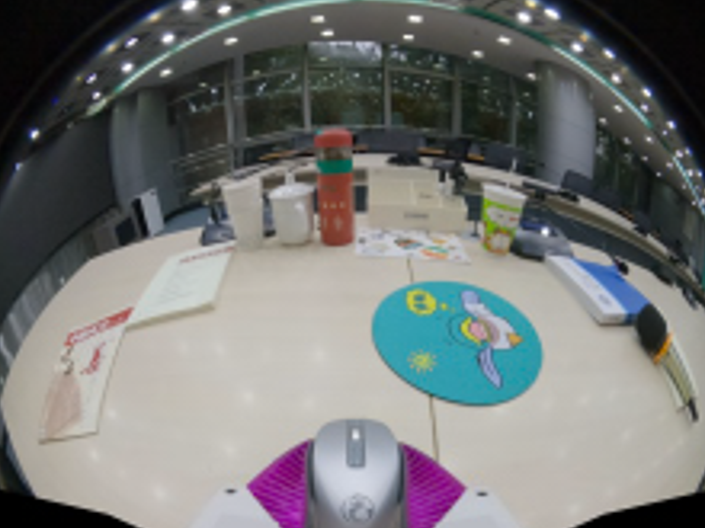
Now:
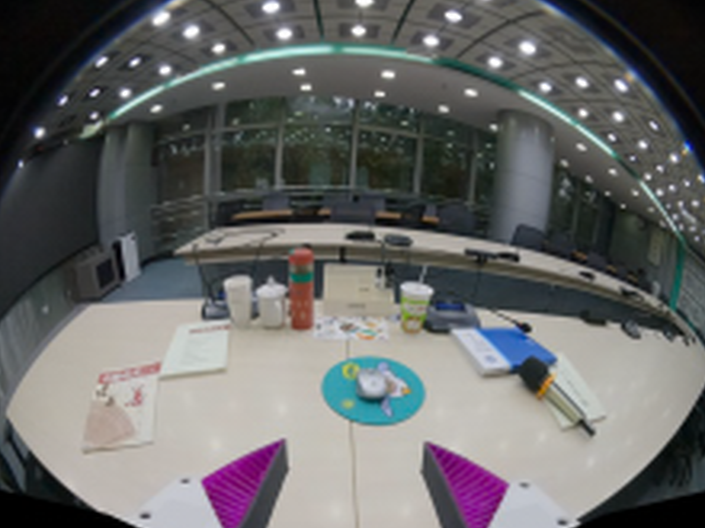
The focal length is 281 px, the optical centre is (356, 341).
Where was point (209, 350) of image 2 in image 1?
[198, 280]
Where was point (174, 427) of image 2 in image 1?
[125, 405]
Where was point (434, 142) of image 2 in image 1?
[470, 86]
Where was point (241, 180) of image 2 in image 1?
[269, 129]
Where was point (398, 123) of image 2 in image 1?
[431, 66]
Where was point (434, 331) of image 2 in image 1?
[523, 256]
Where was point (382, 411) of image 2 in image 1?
[485, 376]
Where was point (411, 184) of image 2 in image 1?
[450, 127]
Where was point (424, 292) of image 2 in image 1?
[515, 196]
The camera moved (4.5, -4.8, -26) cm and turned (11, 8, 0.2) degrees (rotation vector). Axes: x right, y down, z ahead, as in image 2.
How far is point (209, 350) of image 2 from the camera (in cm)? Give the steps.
Same point in image 1: (198, 280)
Lens distortion: too large to triangulate
Depth by eye ≈ 65.1 cm
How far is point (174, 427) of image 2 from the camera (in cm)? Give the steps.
Same point in image 1: (125, 405)
Lens distortion: too large to triangulate
Depth by eye ≈ 44.3 cm
